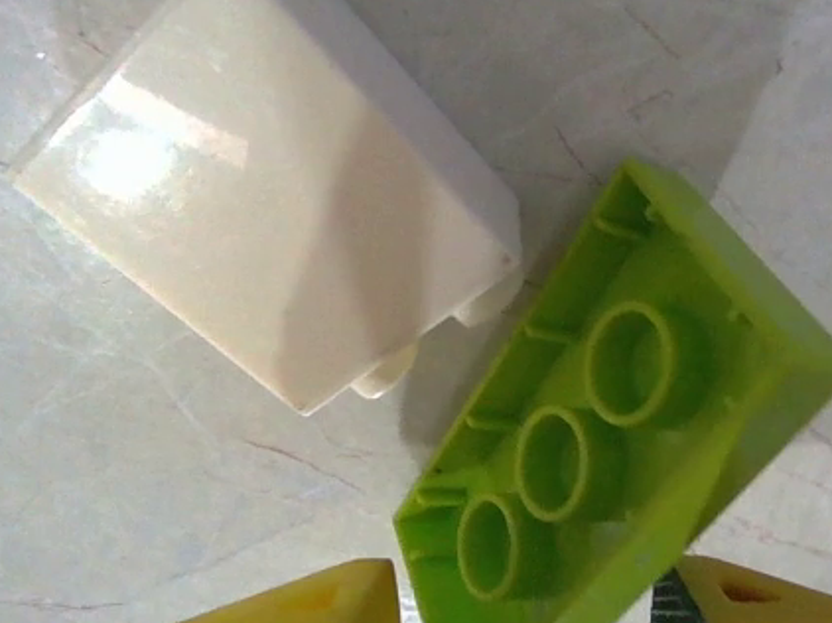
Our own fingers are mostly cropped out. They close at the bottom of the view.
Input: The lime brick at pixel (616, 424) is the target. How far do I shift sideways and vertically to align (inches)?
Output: right 0.3 in; up 1.3 in
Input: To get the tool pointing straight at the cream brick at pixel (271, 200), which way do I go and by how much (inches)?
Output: left 1.0 in; up 1.9 in
